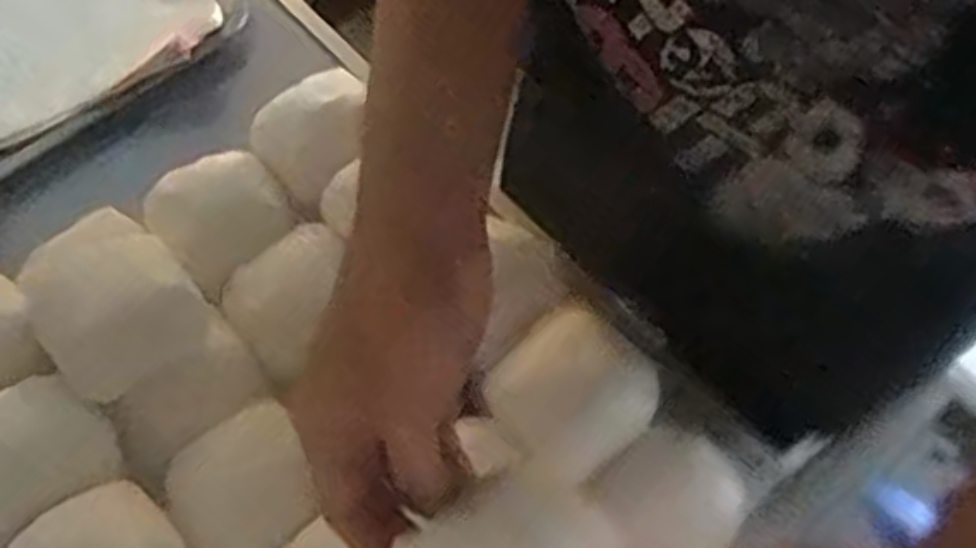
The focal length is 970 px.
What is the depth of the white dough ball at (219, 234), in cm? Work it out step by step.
Edge pixels: (174, 168), (252, 259)
Physical size ≈ 6.9 cm
Apparent size = √((252 - 174)² + (259 - 168)²) = 120 px
Distance from the camera = focal length × physical size / apparent size = 970 × 6.9 / 120 = 55.8 cm
